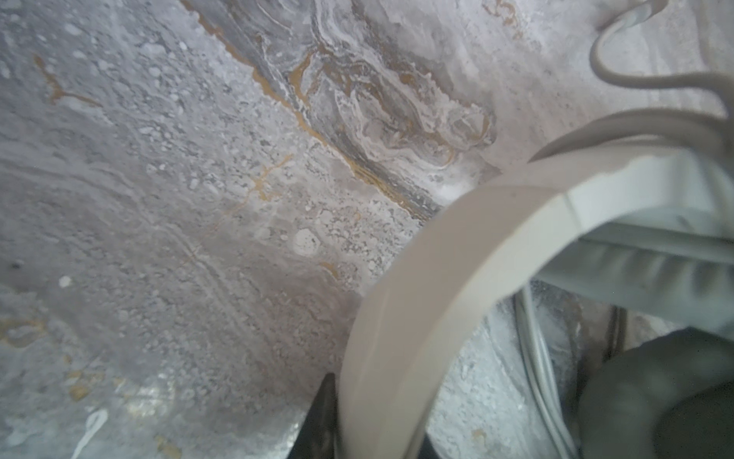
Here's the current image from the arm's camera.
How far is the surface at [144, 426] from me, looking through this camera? 8.5 centimeters, roughly.
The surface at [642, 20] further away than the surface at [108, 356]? Yes
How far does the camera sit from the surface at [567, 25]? 15.6 centimeters or so.
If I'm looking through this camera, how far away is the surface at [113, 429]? Roughly 8.3 centimeters.
